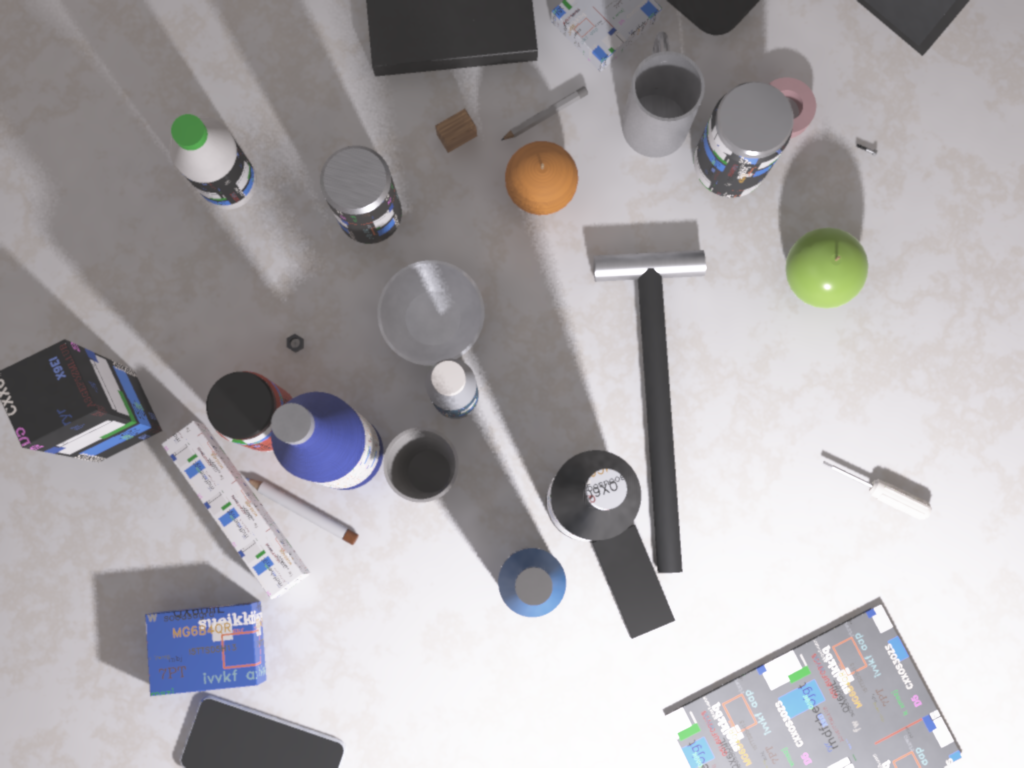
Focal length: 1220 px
Estimate how far from the lens the jar seen at (245, 408) is. Use centimeters. Roughly is fine. -> 110 centimeters
Which would the camera see as farther away: the mug seen at (664, 97) or the bottle seen at (326, 441)? -> the mug
how far away is the block seen at (456, 130) from the camera in this shot
Use centimeters. Roughly is fine. -> 123 centimeters
What's the distance from my viewpoint to the surface at (1014, 486)? Use centimeters. Roughly is fine. -> 122 centimeters
Let me check the distance from the block seen at (456, 130) to the jar seen at (245, 408). Use centimeters. Roughly is fine. -> 36 centimeters
How far does the mug seen at (664, 97) sit from the surface at (597, 52)? Use centimeters. Roughly is fine. -> 8 centimeters
